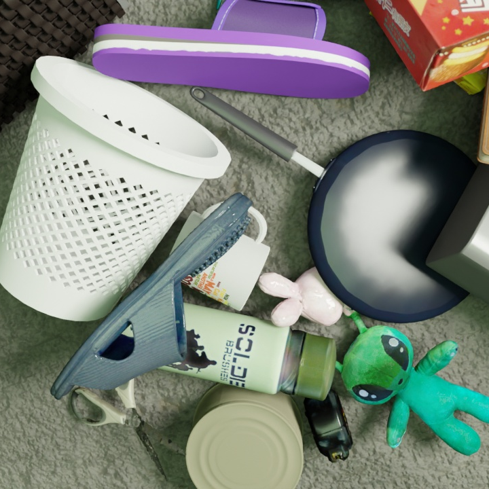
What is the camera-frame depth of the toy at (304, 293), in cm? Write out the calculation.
Edge pixels: (270, 319), (351, 310)
Real span across the view ≈ 8.6 cm
Span in the image = √((351 - 270)² + (319 - 310)²) = 81 px
Focal length ≈ 620 px
Distance from the camera = focal length × real span / span in the image = 620 × 8.6 / 81 = 65.8 cm
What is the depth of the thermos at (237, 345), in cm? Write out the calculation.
Edge pixels: (186, 338), (334, 372)
Real span across the view ≈ 16.1 cm
Span in the image = √((334 - 186)² + (372 - 338)²) = 152 px
Distance from the camera = focal length × real span / span in the image = 620 × 16.1 / 152 = 65.7 cm
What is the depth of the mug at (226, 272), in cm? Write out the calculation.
Edge pixels: (251, 206), (206, 295)
Real span across the view ≈ 10.5 cm
Span in the image = √((251 - 206)² + (295 - 206)²) = 100 px
Distance from the camera = focal length × real span / span in the image = 620 × 10.5 / 100 = 65.1 cm
